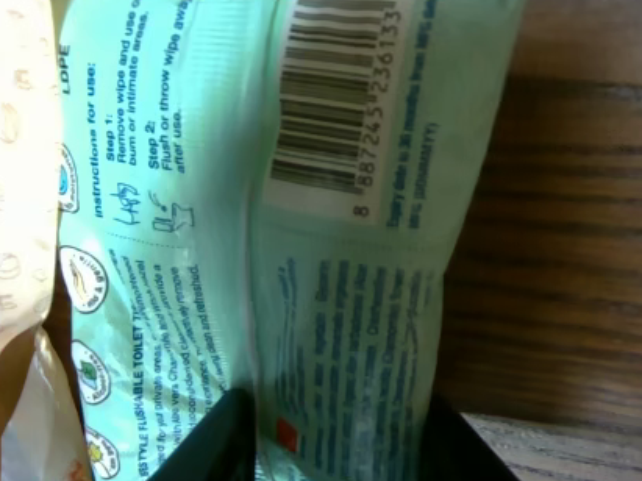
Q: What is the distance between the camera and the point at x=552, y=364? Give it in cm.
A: 9 cm
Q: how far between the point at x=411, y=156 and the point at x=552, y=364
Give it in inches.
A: 2 in
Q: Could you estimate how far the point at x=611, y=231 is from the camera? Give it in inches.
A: 3 in
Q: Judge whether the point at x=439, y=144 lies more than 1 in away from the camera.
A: Yes
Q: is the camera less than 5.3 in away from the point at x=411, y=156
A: Yes
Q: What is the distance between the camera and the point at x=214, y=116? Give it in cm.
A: 7 cm
